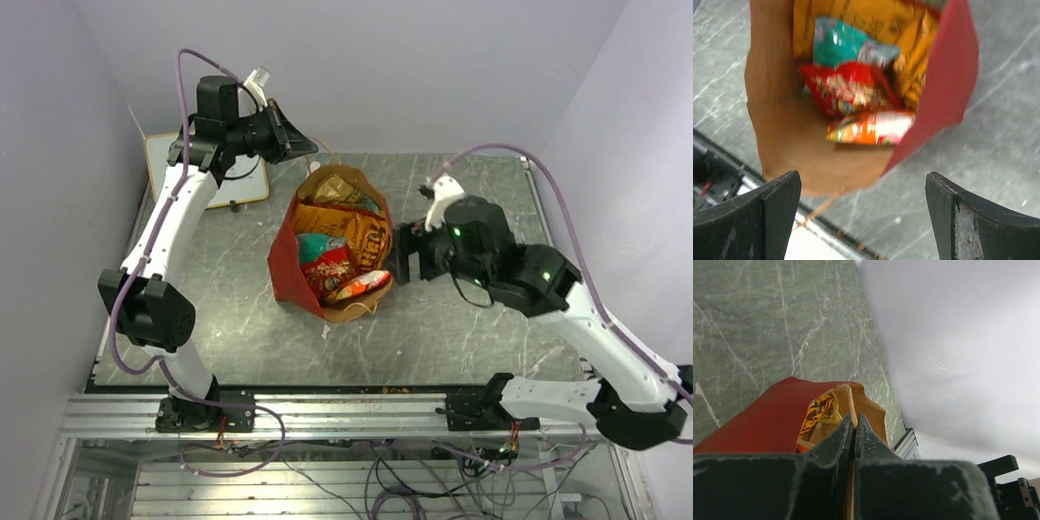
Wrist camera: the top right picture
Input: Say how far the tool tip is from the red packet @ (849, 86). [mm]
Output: Approx. 226 mm.
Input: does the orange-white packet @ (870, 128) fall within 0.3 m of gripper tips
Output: Yes.
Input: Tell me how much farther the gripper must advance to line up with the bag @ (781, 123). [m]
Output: Approx. 0.159 m.
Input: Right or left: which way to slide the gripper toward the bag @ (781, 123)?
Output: Left.
